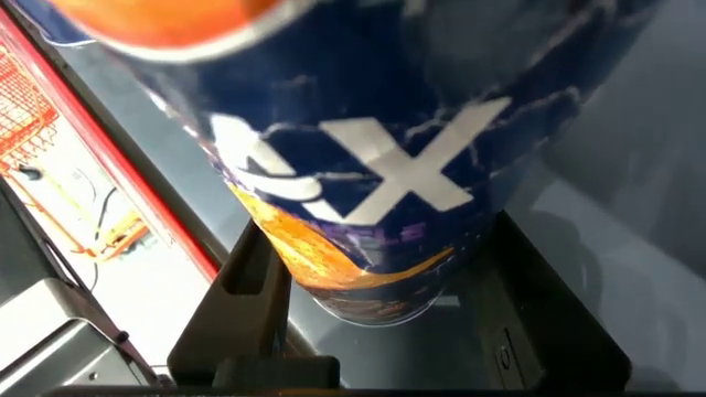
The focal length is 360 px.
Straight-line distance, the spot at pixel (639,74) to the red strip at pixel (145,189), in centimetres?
27.0 centimetres.
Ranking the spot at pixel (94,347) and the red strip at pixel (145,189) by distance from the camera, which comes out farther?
The spot at pixel (94,347).
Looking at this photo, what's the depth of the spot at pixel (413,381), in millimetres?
150 millimetres.
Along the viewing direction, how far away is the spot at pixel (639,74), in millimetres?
195 millimetres.
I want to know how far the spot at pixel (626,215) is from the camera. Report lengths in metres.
0.169 metres.
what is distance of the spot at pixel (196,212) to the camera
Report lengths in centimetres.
17.8 centimetres.
